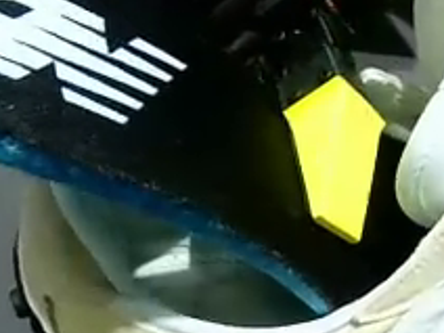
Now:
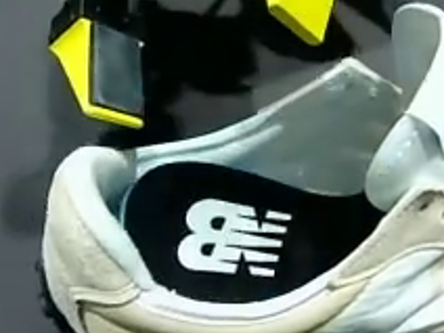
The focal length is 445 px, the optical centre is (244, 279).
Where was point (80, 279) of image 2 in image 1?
moved
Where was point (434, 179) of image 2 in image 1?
out of view
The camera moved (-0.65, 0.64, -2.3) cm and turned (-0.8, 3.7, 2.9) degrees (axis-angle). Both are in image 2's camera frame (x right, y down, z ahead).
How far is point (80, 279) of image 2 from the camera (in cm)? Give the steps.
In image 1: it moved, so can't triangulate
Depth by eye ≈ 12.4 cm
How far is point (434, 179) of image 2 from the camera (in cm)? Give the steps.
In image 1: out of view, so can't triangulate
Depth by eye ≈ 12.2 cm
